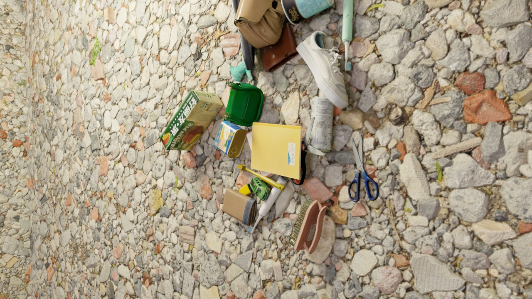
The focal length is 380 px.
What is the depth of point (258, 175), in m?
1.139
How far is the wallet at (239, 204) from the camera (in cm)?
121.0
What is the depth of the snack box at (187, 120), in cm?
132.8
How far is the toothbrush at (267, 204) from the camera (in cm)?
115.6
